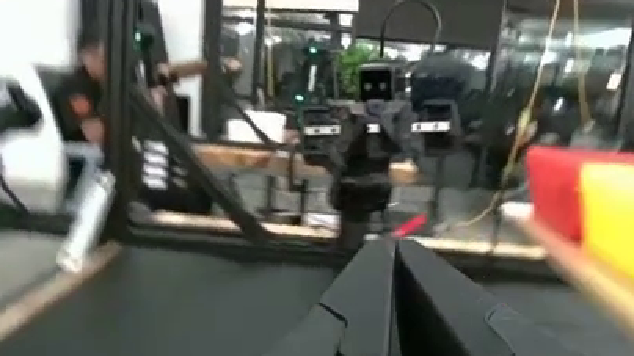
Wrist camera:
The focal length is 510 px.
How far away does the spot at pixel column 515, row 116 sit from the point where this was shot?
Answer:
4376 mm
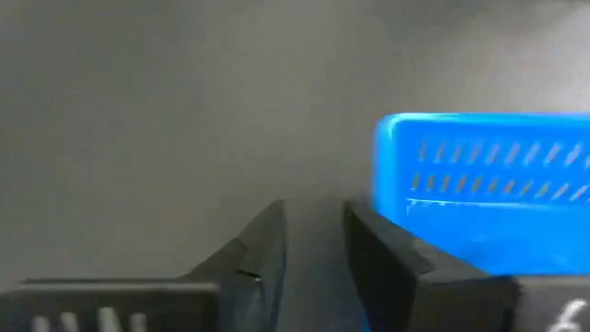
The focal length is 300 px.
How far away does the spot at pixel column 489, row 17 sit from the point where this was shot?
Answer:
242 mm
